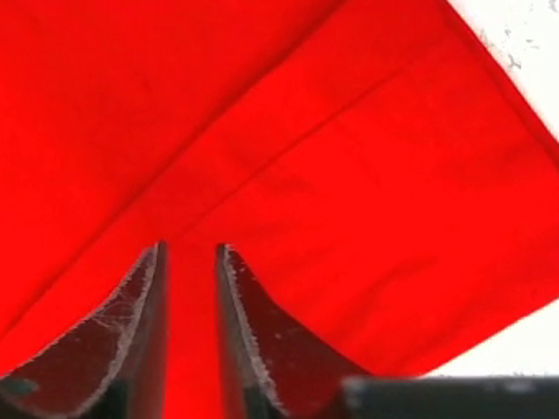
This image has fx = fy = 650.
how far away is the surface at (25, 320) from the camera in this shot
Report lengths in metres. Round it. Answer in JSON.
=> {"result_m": 0.27}
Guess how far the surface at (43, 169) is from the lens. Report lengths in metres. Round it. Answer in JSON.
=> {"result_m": 0.25}
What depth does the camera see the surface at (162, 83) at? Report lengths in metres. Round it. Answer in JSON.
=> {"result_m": 0.23}
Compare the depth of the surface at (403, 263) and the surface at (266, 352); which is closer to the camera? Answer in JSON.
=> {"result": "surface at (266, 352)"}
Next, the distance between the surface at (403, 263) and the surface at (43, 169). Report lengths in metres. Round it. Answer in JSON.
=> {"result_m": 0.14}
